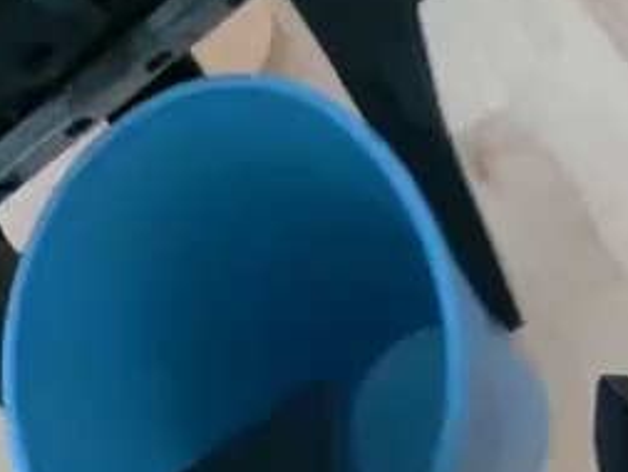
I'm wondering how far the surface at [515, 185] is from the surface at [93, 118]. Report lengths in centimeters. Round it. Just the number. 20
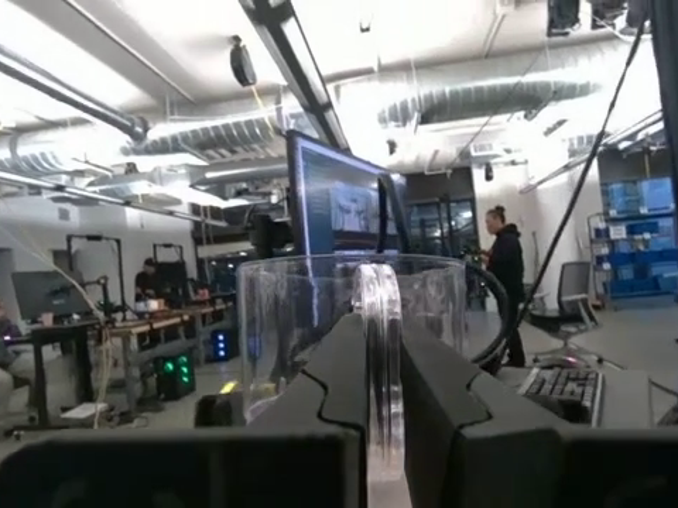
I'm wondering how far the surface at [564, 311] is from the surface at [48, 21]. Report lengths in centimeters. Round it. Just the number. 509
